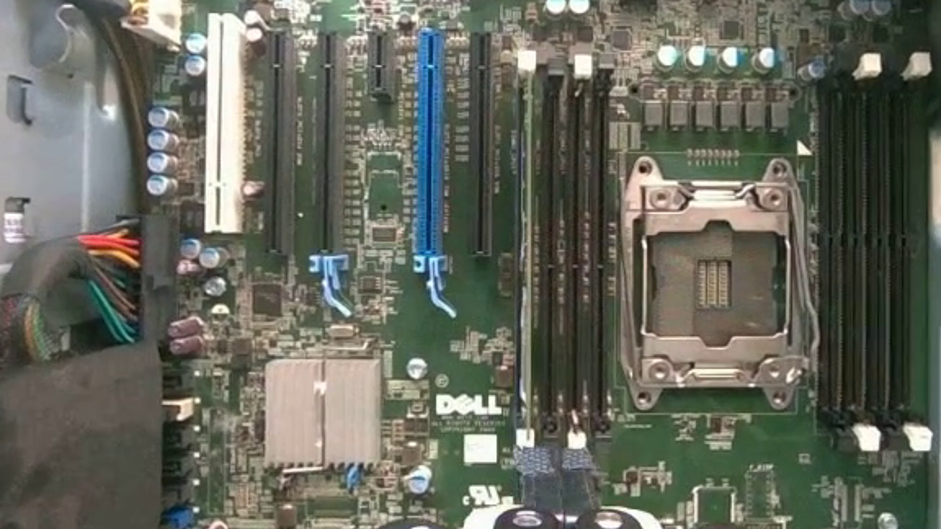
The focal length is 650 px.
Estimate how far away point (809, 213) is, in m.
0.27
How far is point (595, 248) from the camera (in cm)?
26.5
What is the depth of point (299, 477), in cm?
26.4
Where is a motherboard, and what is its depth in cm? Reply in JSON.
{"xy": [561, 185], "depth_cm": 26.6}
